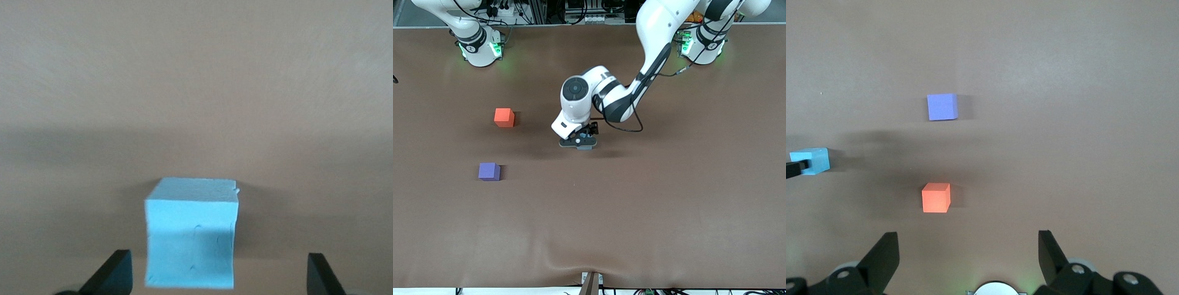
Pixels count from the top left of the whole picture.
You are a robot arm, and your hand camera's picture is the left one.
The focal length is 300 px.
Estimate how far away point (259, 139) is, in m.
0.243
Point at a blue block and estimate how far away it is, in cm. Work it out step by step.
Position in the image: (192, 233)
Endpoints: (146, 232), (234, 234)
Span in pixels = sqrt((234 - 146)^2 + (234 - 232)^2) = 88 px
Real span ≈ 5.7 cm
Distance from the camera = focal length * real span / span in pixels = 300 * 5.7 / 88 = 19.4 cm
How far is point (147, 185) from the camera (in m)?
0.246
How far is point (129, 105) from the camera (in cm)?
23.5
